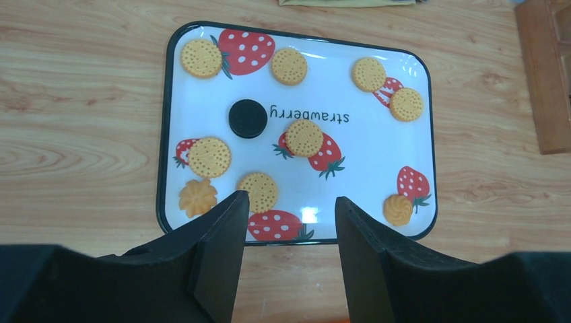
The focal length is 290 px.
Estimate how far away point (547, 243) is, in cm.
45.1
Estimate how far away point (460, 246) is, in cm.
41.4
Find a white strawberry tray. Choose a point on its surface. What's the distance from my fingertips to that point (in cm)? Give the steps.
Where the fingertips would meet: pixel (289, 200), depth ~ 14.9 cm
White strawberry tray: pixel (363, 167), depth ~ 38.9 cm
Ahead = object depth - fingertip depth = 38.9 - 14.9 = 24.0 cm
Right of the fingertips ~ 9.9 cm
Down from the fingertips ~ -1.4 cm
Distance = sqrt(ahead**2 + right**2 + down**2) = sqrt(24.0**2 + 9.9**2 + (-1.4)**2) = 26.0 cm
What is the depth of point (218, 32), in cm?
36.1
